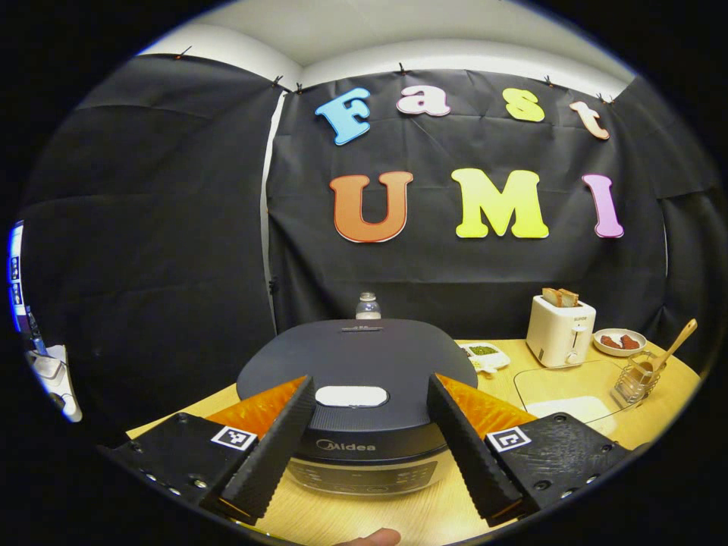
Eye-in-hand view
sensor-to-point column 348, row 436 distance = 114 mm
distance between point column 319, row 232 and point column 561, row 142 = 1076 mm
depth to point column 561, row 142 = 569 mm
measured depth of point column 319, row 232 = 891 mm
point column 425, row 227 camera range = 784 mm
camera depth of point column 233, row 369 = 786 mm
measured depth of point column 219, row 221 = 766 mm
